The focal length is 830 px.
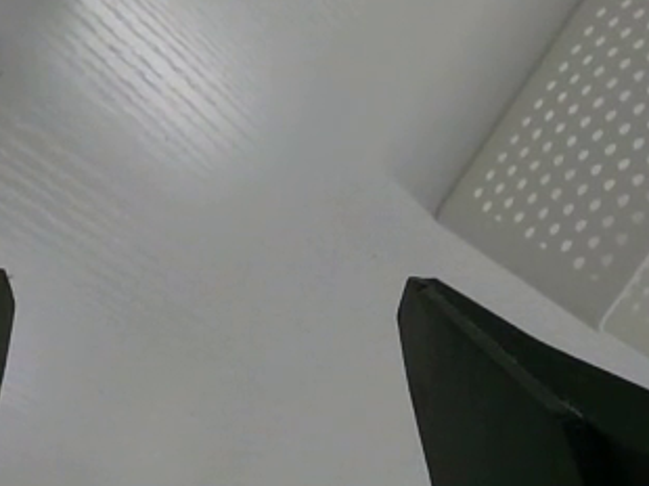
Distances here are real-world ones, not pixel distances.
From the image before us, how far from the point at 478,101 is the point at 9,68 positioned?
0.652ft

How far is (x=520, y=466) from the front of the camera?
3.83 inches

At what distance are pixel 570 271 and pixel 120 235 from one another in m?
0.169

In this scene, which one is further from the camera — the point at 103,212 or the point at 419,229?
the point at 419,229

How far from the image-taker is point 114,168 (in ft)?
0.989

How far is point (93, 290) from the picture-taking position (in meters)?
0.318

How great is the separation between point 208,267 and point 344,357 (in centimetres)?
8.8

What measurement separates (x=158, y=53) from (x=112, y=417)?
0.513 feet

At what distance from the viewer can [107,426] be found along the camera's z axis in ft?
1.141

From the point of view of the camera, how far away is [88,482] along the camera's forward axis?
1.167ft

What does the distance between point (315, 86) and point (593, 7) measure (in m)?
0.129

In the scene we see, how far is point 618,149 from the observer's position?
12.78 inches

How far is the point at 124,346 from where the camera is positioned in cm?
33.5

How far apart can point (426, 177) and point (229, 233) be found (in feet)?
0.304

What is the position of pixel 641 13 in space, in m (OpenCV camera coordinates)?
(0.126, -0.093, 0.342)

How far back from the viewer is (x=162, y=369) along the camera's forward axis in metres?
0.348

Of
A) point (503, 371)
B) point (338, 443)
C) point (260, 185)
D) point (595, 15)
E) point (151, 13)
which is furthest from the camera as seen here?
point (338, 443)

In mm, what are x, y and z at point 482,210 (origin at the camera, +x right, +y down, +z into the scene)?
(66, -14, 361)

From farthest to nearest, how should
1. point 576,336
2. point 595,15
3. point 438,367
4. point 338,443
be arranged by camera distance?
point 576,336
point 338,443
point 595,15
point 438,367

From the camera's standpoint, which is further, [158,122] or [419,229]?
[419,229]

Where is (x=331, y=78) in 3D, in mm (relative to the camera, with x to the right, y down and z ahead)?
(2, -66, 328)

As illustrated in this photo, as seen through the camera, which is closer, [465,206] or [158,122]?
[158,122]

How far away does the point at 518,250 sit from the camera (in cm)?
33.9
